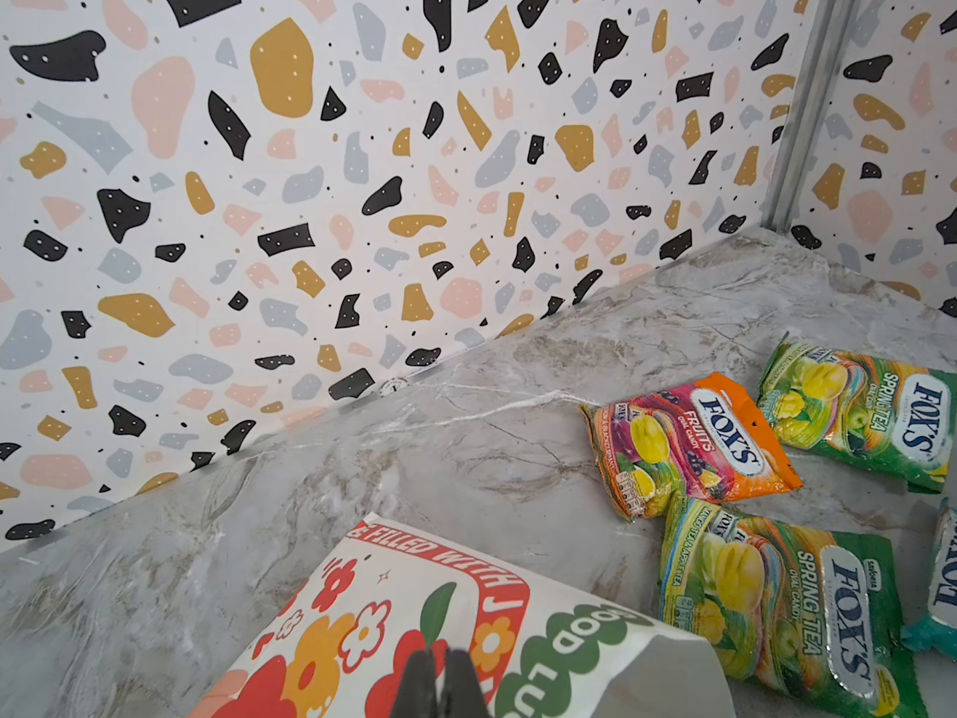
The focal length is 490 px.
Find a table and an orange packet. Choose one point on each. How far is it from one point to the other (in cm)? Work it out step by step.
Table: at (437, 437), depth ≈ 55.0 cm
Orange packet: at (689, 444), depth ≈ 44.5 cm
Difference in the image plane ≈ 23.2 cm
Depth difference = 55.0 − 44.5 = 10.5 cm
Straight-line distance = √(difference in the image plane² + depth difference²) = √(23.2² + 10.5²) = 25.5 cm
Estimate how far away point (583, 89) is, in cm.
52.7
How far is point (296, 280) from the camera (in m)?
0.527
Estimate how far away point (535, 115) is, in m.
0.524
